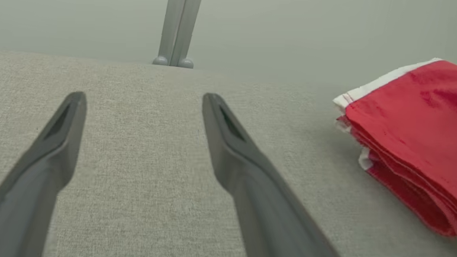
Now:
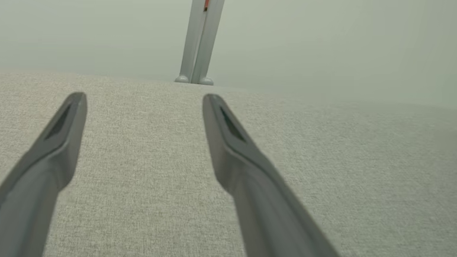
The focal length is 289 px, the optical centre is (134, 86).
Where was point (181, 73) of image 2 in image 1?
[160, 53]
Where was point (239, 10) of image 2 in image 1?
out of view
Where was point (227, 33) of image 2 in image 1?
[209, 12]
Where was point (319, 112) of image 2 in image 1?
[306, 101]
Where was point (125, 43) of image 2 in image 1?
[98, 20]
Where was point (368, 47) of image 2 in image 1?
[352, 30]
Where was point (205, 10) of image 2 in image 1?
out of view
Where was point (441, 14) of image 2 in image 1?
out of view
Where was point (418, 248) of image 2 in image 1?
out of view
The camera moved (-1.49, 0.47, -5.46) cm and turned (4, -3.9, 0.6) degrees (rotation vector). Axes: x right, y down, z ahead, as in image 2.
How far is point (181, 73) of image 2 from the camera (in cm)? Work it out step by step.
Same point in image 1: (160, 53)
Lens distortion: small
With the camera's turn undone = (160, 53) rotated by (-4, 3.9, -0.6) degrees = (180, 73)
Disparity in x = 180 - 181 = -1 px, too small to triangulate
Estimated depth: about 80.7 cm
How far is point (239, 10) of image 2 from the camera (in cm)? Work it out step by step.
Same point in image 1: out of view, so can't triangulate
Estimated depth: about 72.5 cm
